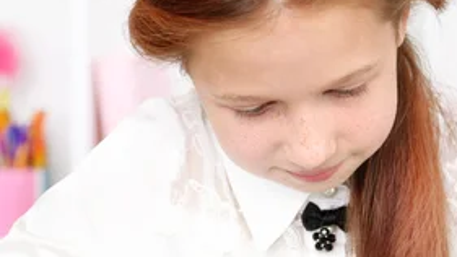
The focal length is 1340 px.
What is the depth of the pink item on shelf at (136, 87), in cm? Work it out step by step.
Opposite edges: (103, 56), (103, 138)
True size ≈ 14.8 cm
Size in pixels = 138 − 56 = 82 px
Distance = focal length × true size ÷ size in pixels = 1340 × 14.8 ÷ 82 = 241.9 cm
